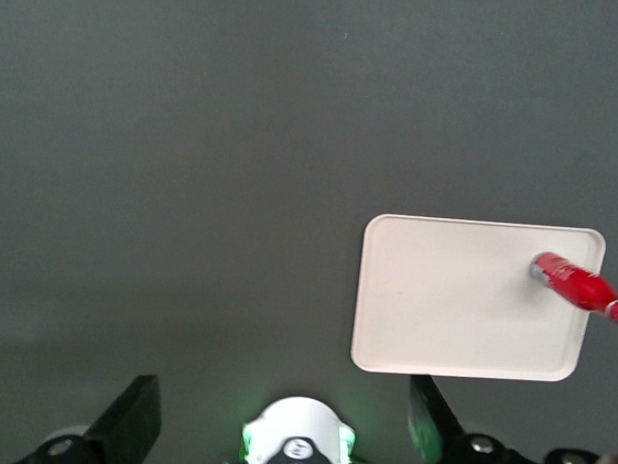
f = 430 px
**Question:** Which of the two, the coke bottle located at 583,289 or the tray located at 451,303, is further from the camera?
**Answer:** tray

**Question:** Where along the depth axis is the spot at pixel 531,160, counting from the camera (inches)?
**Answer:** 24.9

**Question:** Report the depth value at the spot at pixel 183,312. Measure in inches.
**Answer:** 26.6

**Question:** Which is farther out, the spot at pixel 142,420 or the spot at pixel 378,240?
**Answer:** spot at pixel 378,240

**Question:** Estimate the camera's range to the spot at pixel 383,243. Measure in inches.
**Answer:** 25.7

